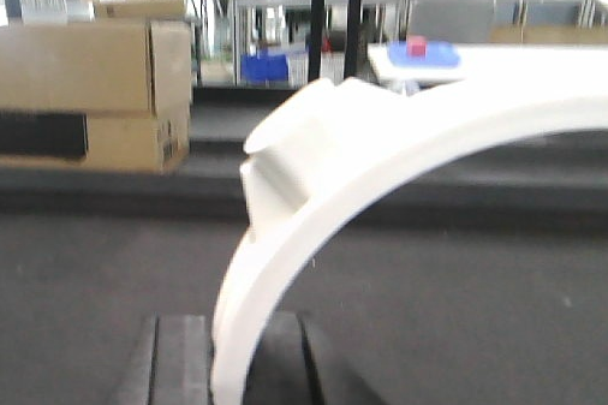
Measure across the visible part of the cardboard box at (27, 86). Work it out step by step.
True span ≈ 21.6 cm
Edge pixels: (27, 25), (27, 165)
Span in the image = 165 − 25 = 140 px
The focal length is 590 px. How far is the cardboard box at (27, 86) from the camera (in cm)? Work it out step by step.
Distance from the camera = focal length × true span / span in the image = 590 × 21.6 / 140 = 91.0 cm
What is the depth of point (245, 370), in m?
0.085
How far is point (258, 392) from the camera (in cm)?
8.8
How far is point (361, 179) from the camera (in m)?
0.079
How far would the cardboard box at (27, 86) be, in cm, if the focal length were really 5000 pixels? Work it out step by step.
Distance from the camera = focal length × true span / span in the image = 5000 × 21.6 / 140 = 771.4 cm
